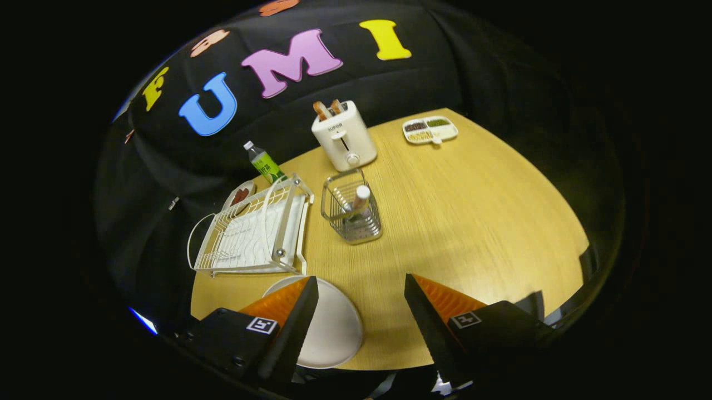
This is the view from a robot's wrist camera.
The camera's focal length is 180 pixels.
Given the divided snack tray at (430, 130) and the wooden table at (473, 223), the farther one from the lens is the divided snack tray.
Checking the white toaster at (343, 136) against the spot at pixel (466, 205), the farther from the camera turns out to be the white toaster at (343, 136).
The white toaster at (343, 136) and the small dish at (239, 195) sit about 56 cm from each other.
In camera coordinates, the green-labelled bottle at (265, 162) has a depth of 50 cm.
The distance from the divided snack tray at (430, 130) to the wooden table at (473, 223) is 35 cm.
